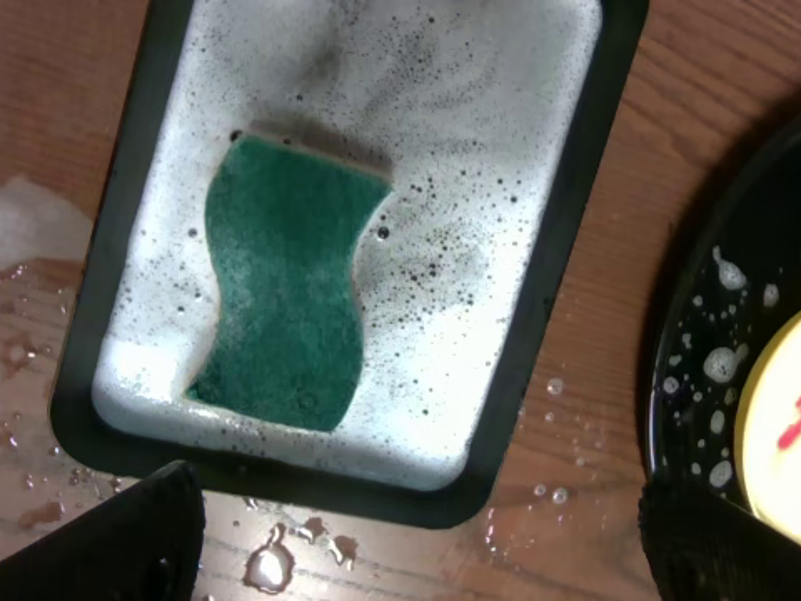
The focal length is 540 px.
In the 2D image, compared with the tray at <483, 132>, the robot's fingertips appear lower.
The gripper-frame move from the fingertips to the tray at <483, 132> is 2.9cm to the right, 3.2cm up and 19.2cm forward.
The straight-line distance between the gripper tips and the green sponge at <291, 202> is 15.4cm.
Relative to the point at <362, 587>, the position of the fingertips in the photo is higher.
